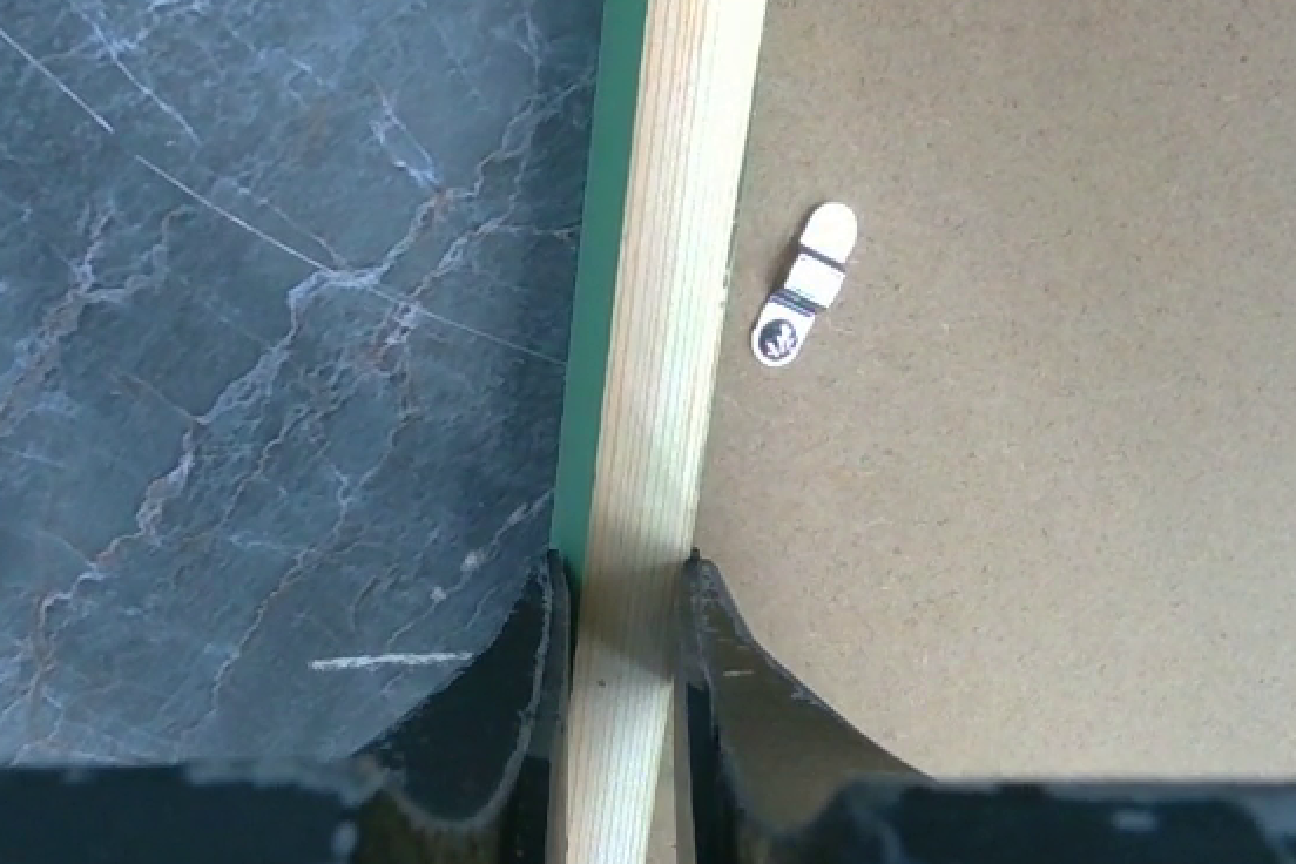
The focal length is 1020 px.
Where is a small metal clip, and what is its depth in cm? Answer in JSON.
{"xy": [815, 271], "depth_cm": 14.0}
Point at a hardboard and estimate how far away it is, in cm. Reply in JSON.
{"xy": [1163, 489], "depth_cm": 17.3}
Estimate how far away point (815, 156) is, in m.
0.136
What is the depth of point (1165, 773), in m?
0.198
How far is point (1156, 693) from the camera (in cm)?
18.9
